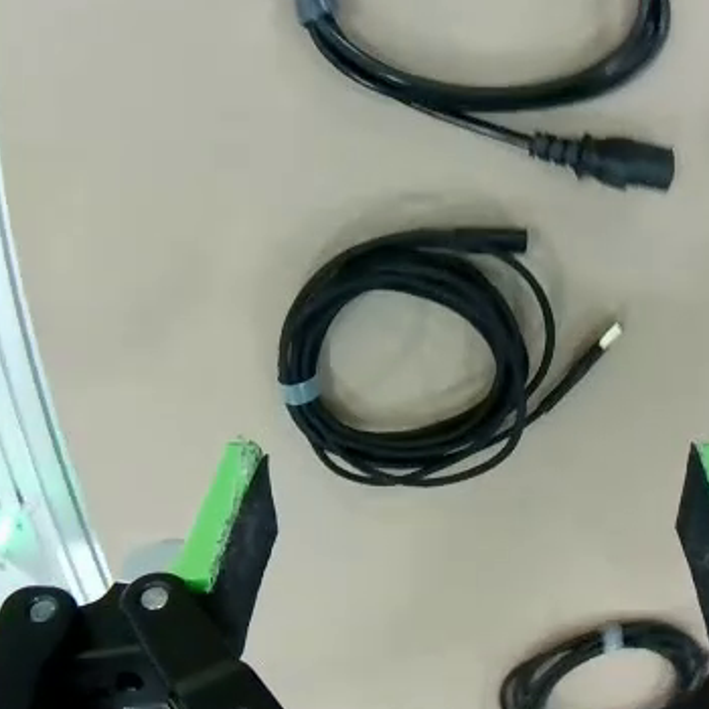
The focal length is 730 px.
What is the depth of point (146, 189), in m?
0.33
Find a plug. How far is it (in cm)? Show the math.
Pixel: (620, 163)
Edge pixels: (533, 156), (672, 166)
Apparent size = sqrt((672 - 533)^2 + (166 - 156)^2) = 139 px
Actual size: about 6.1 cm
Distance from the camera = focal length * actual size / apparent size = 730 * 6.1 / 139 = 32.0 cm
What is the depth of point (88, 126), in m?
0.32
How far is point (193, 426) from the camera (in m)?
0.37
